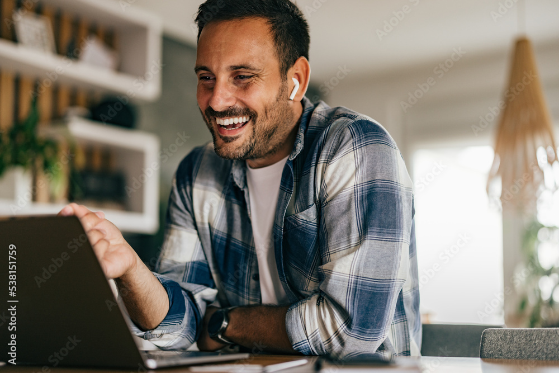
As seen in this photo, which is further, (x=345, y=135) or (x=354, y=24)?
(x=354, y=24)

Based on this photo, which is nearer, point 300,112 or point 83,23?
point 300,112

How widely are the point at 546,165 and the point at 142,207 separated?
2.20 metres

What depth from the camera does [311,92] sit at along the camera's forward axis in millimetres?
5000

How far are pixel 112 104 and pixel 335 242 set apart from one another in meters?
2.27

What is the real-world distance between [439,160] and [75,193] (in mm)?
3146

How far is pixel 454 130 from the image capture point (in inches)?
179

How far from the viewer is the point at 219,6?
126 cm

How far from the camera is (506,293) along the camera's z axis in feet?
13.7

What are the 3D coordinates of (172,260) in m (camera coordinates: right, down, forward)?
(-0.27, 0.19, 1.34)

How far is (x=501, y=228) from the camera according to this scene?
167 inches

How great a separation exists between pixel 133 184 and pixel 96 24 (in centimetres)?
97

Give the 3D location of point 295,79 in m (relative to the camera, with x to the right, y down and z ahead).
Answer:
(0.04, -0.28, 1.36)

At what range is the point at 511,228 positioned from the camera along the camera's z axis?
420 centimetres

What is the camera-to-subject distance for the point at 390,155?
1.08 m

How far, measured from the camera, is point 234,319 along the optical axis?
1094mm

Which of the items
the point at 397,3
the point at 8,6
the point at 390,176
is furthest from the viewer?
the point at 397,3

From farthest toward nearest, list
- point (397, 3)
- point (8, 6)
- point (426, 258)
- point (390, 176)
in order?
point (426, 258) > point (397, 3) > point (8, 6) > point (390, 176)

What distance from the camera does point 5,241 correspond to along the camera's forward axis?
67 centimetres

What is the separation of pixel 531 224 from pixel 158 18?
310cm

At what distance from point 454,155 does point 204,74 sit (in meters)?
3.71

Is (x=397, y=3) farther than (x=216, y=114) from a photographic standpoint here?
Yes

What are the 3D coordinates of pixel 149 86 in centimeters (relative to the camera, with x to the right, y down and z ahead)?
(-74, -57, 298)
